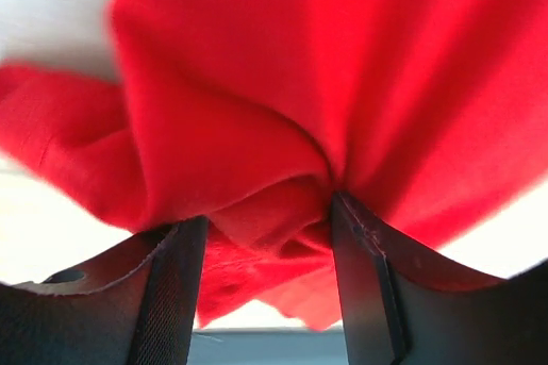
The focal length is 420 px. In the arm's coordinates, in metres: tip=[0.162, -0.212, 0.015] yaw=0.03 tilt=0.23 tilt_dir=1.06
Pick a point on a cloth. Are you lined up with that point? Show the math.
Cloth: at (405, 50)
Where the gripper would land: (271, 199)
Offset right in the image ≈ 0.037 m
Offset up in the image ≈ 0.057 m
Image right, in the arm's axes = (cos(yaw), sin(yaw)) = (cos(0.03), sin(0.03)) = (1.000, 0.030)
Image up, in the arm's axes = (-sin(yaw), cos(yaw)) = (-0.030, 1.000)
Move = offset right · image right + offset up · image up = 0.037 · (1.000, 0.030) + 0.057 · (-0.030, 1.000) = (0.035, 0.058) m
New position = tip + move = (0.162, -0.212) + (0.035, 0.058) = (0.197, -0.154) m
Distance to move = √(0.035² + 0.058²) = 0.068 m
Lined up (within 0.02 m)? 0.068 ≥ 0.02, so no
